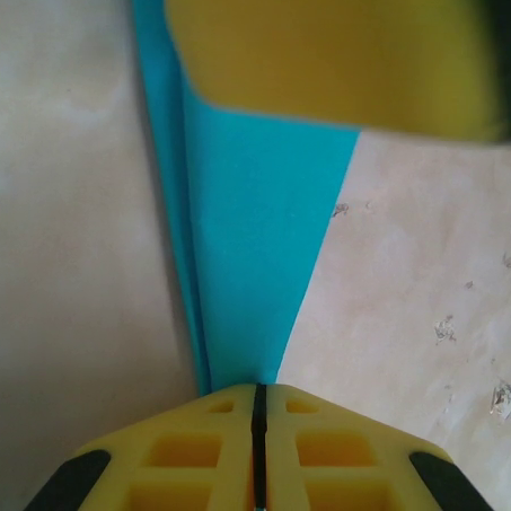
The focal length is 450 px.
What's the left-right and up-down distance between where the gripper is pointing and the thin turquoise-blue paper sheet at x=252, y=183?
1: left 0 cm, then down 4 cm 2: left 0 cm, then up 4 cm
2
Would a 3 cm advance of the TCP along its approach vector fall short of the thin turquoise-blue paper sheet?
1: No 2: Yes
1
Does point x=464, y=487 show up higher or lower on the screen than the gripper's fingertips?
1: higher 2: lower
2
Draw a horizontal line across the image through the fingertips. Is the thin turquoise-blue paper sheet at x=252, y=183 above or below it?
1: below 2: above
2
